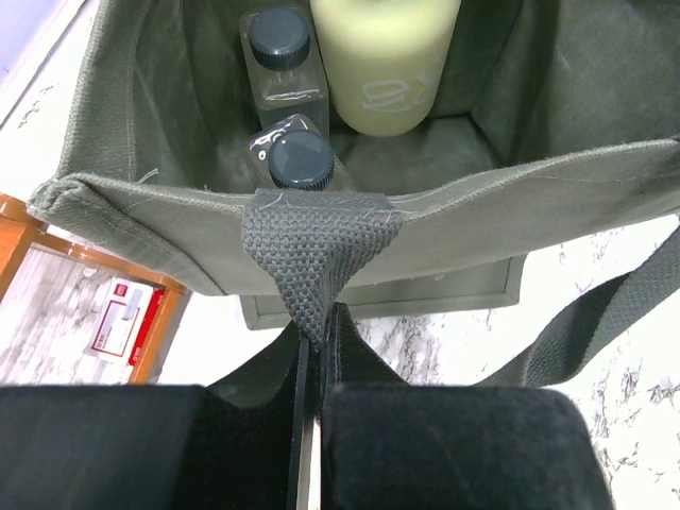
**Question:** Which way should the end effector shift to line up with the matt black cap seen at (x=279, y=32), left or right?
**Answer:** left

**Question:** Can you tell me the distance from the gripper's fingers to the canvas bag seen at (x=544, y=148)? I need it in metres. Number only.
**Answer:** 0.203

